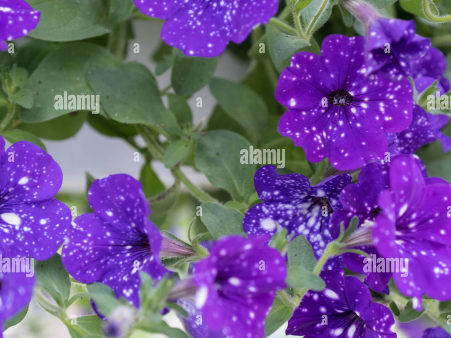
- How far off is the green stem at x=192, y=186 from whoever took this picture? [cm]
= 37
- Which object lies further away from the lens, the purple petunia flower at x=408, y=226 or the green leaf at x=63, y=79?
= green leaf
- How far away from the viewer does the surface at x=341, y=282 sit? [cm]
= 31
